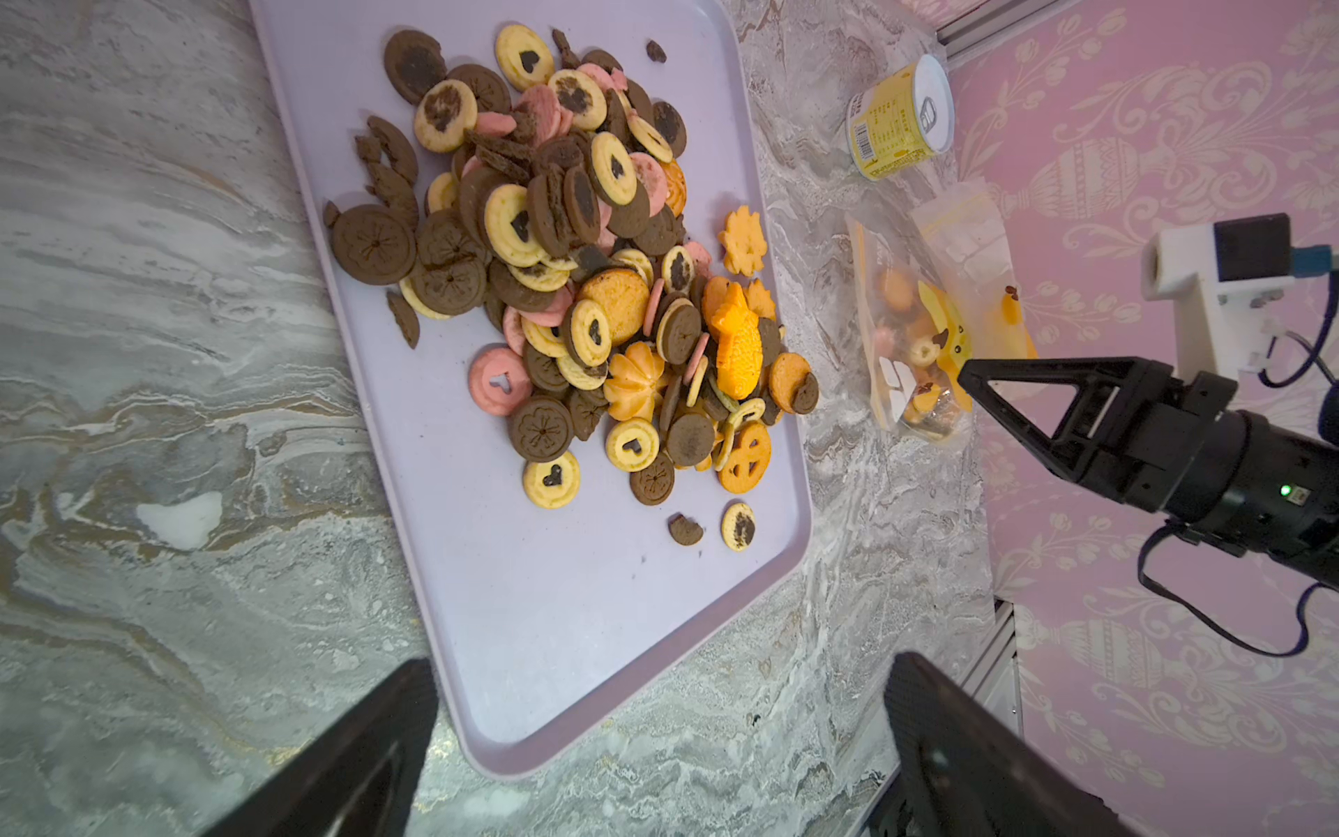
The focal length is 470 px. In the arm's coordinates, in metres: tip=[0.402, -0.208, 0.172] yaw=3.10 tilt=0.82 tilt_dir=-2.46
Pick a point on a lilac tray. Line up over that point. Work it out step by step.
Lilac tray: pixel (565, 602)
Going straight down, the gripper lands at: (455, 541)
Error right in the picture ≈ 0.056 m
Error up in the picture ≈ -0.038 m
Picture right, in the arm's axes = (cos(yaw), sin(yaw)) = (cos(3.10), sin(3.10)) = (-0.999, 0.042)
Picture up, in the arm's axes = (-sin(yaw), cos(yaw)) = (-0.042, -0.999)
Move = error right × picture right + error up × picture up = 0.056 × (-0.999, 0.042) + (-0.038) × (-0.042, -0.999) = (-0.054, 0.040) m
Goal = tip + move = (0.402, -0.208) + (-0.054, 0.040) = (0.348, -0.168) m
Distance to move = √((-0.054)² + 0.040²) = 0.067 m
Lined up before the move (within 0.02 m)? 0.067 ≥ 0.02, so no
